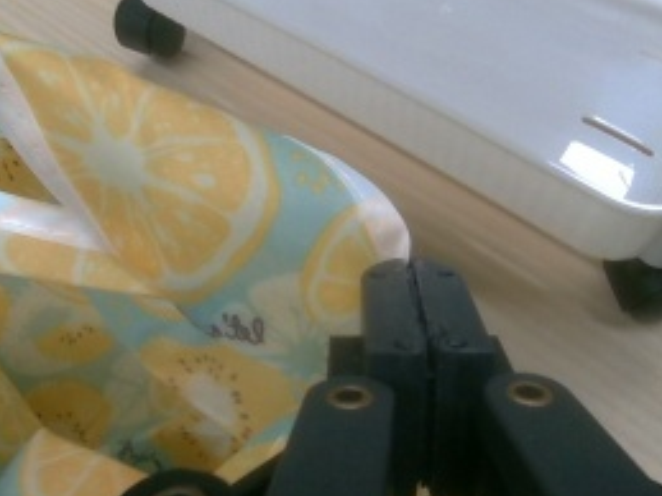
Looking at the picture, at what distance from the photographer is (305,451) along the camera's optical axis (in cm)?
6.0

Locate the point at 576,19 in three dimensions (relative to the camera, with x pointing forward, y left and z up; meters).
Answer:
(0.302, -0.135, 0.126)

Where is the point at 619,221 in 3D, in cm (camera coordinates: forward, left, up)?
(19.3, -10.3, 1.0)

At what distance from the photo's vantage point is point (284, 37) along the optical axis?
249 millimetres

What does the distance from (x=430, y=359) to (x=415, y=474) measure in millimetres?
16

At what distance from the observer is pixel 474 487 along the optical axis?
0.251ft

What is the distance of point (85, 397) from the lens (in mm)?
202

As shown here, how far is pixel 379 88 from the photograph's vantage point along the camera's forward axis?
8.99 inches

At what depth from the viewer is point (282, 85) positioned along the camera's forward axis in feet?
1.137

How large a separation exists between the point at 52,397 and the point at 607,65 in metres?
0.294

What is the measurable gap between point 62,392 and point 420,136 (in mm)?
169

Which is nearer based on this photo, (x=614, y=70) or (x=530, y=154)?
(x=530, y=154)

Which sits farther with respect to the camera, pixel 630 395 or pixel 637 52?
pixel 637 52

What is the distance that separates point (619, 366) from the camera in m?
0.230

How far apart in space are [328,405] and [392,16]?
0.287 metres

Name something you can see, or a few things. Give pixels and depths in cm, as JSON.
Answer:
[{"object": "black castor", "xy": [658, 287], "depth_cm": 21.7}]

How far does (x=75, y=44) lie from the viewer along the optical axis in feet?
1.288

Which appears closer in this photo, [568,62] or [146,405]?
[146,405]
